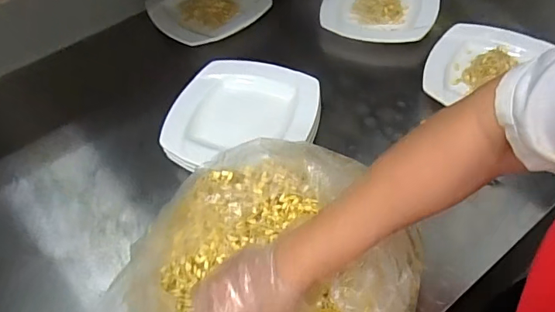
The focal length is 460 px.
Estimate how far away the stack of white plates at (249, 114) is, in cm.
67.0
